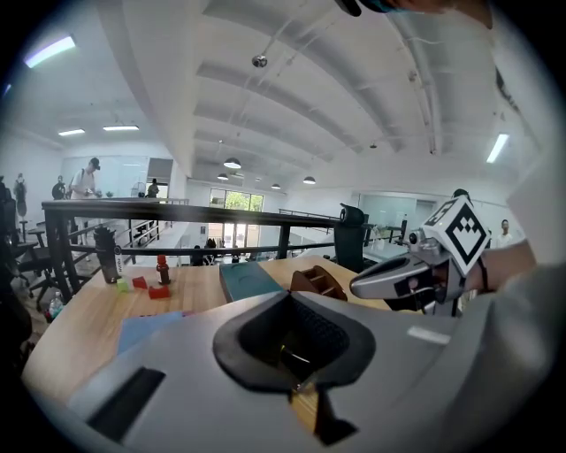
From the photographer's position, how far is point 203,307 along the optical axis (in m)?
0.320

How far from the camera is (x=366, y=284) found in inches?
5.98

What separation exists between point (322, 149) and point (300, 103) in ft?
8.044

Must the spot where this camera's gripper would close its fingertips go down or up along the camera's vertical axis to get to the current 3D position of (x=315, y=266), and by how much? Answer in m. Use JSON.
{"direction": "down", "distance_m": 0.099}

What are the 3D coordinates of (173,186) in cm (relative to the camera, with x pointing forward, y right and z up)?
(366.9, -375.9, 129.1)

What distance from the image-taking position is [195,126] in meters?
3.387

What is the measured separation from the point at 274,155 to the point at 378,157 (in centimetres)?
406.1

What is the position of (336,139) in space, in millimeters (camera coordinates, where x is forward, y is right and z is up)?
(3950, 1782, 2916)

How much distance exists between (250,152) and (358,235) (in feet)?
17.457

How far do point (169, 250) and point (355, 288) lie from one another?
0.811m

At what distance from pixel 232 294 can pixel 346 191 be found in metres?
5.674

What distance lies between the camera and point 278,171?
681.4 centimetres

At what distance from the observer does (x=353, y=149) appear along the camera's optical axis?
423.7 cm

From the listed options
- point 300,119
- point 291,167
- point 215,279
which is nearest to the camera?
point 215,279

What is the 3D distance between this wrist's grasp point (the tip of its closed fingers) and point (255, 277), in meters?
0.355

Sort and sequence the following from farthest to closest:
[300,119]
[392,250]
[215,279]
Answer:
[300,119] → [392,250] → [215,279]

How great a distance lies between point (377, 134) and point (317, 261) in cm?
450.3

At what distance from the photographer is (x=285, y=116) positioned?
3224mm

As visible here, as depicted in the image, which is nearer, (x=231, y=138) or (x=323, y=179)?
(x=231, y=138)

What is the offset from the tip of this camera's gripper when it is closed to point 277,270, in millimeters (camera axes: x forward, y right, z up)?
(537, -44, -179)

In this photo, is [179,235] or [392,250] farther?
[179,235]

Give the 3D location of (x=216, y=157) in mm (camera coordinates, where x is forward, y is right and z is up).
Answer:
(5506, -3220, 3132)

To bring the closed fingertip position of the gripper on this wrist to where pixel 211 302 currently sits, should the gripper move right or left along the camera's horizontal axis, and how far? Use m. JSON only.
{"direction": "left", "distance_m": 0.234}

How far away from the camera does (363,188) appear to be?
14.458 ft

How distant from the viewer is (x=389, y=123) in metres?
2.390

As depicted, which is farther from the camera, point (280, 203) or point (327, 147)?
point (280, 203)

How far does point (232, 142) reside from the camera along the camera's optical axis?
4461 mm
